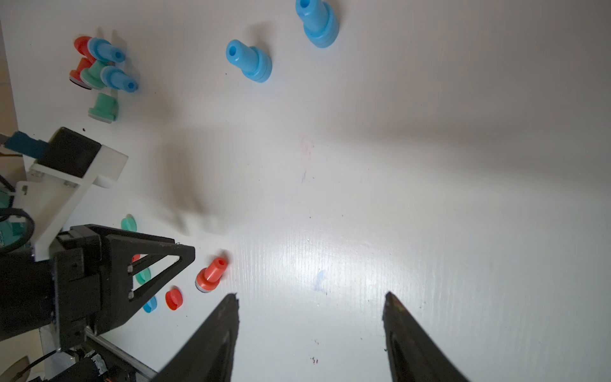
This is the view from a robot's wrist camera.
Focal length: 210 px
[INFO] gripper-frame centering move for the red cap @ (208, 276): left by 12.0cm, down by 10.9cm
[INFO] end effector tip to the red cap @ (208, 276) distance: 19.9cm
